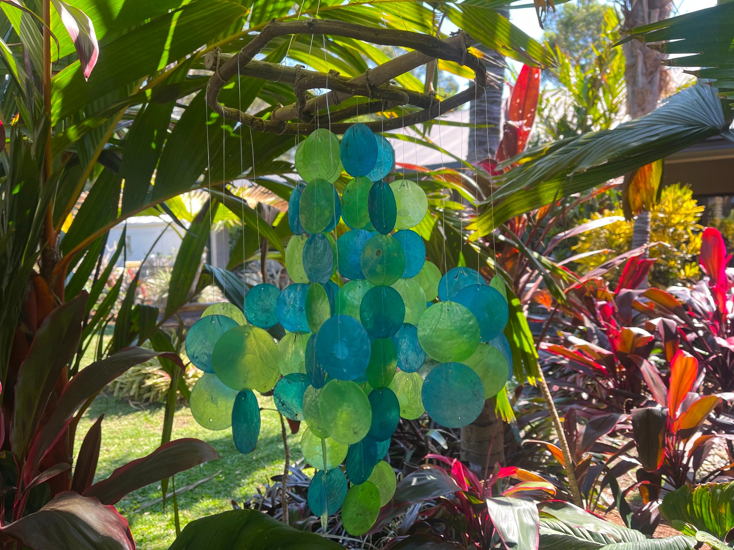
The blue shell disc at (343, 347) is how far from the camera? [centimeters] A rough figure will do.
72 centimeters
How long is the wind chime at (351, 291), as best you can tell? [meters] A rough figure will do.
0.55 meters
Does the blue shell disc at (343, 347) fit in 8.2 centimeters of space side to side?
yes
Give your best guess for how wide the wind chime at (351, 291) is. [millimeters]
322 millimeters
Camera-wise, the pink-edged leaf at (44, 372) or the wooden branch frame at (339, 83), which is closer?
the wooden branch frame
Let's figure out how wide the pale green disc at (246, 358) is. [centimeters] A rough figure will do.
7 centimeters
